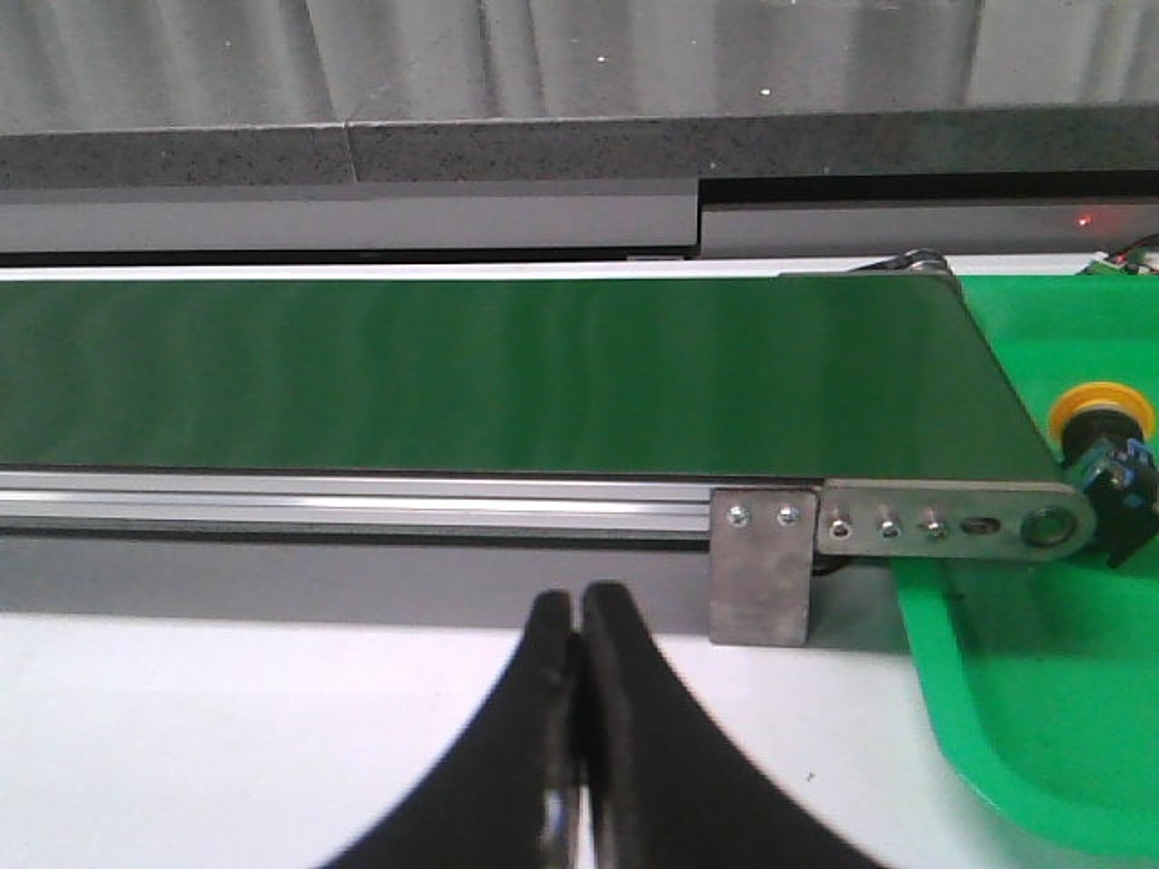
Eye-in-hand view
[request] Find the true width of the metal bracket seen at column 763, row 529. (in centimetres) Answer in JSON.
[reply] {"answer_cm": 3.3}
